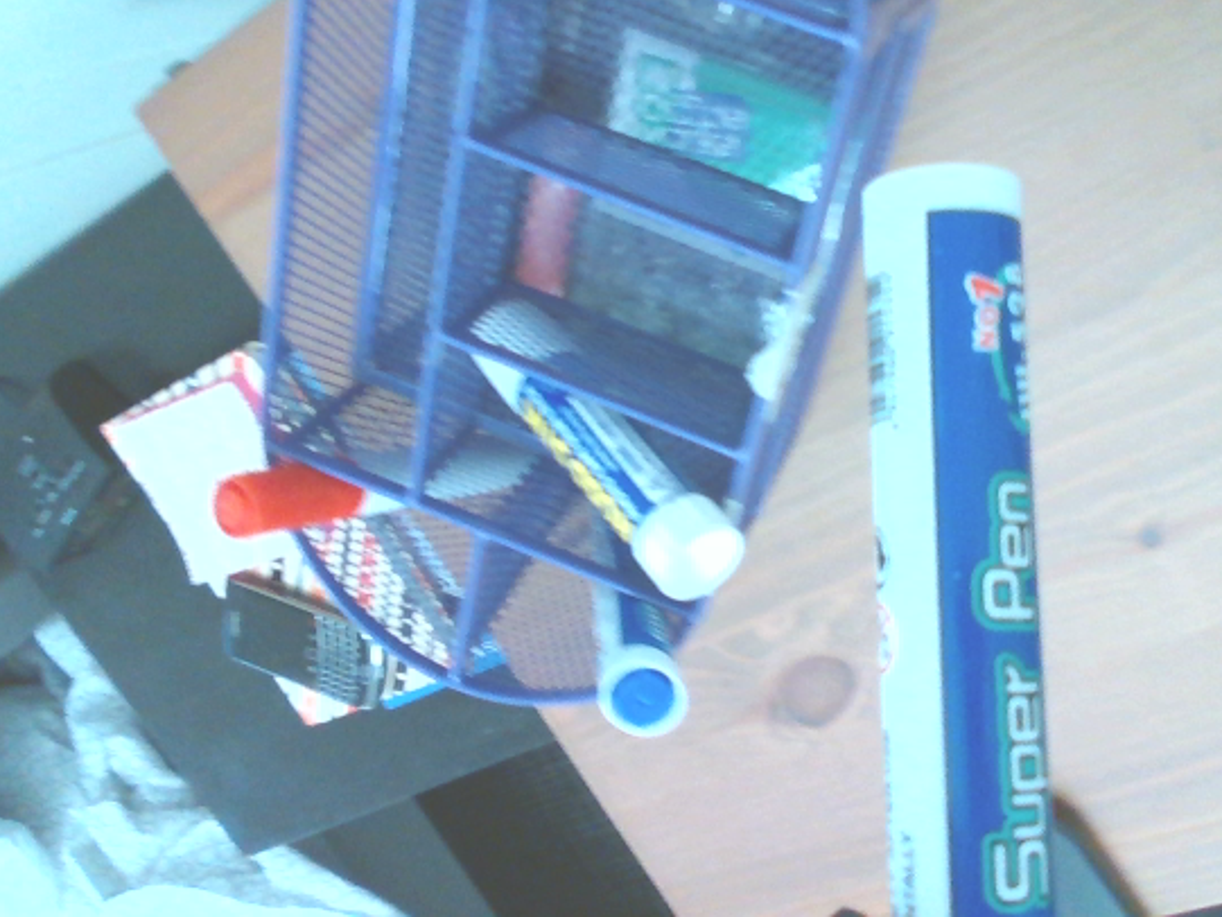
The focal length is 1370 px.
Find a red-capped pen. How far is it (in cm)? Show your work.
Location: (285, 498)
Edge pixels: (299, 464), (310, 524)
Size in the image = sqrt((310 - 299)^2 + (524 - 464)^2) = 61 px
Real size ≈ 1.4 cm
Distance from the camera = focal length * real size / size in the image = 1370 * 1.4 / 61 = 31.4 cm
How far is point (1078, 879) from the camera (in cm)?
39.9
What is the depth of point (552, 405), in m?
0.298
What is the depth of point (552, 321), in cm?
32.3
